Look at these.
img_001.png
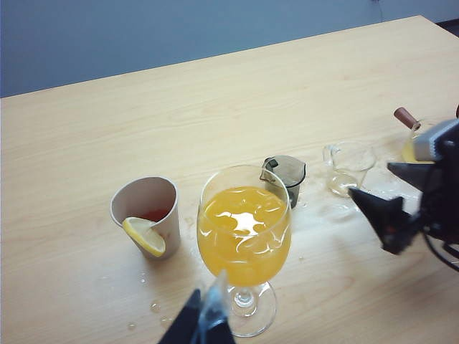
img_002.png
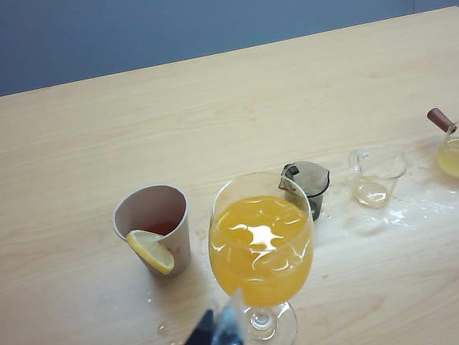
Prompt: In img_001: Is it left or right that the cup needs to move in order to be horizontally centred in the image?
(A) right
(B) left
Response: (B) left

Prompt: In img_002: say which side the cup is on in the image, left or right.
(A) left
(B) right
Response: (B) right

